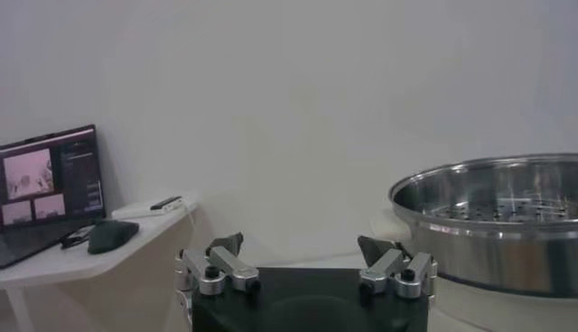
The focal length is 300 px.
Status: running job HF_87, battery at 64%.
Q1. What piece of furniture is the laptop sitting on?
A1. Table

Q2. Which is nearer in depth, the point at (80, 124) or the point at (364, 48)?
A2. The point at (364, 48).

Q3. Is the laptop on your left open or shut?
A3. It is open

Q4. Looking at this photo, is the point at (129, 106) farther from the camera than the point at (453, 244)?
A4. Yes.

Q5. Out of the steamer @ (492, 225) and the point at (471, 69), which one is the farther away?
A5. The point at (471, 69).

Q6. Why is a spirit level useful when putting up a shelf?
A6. Its bubble shows whether the shelf is level.

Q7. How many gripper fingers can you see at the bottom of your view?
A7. Two fingers

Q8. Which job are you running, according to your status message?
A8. I am running job HF_87.

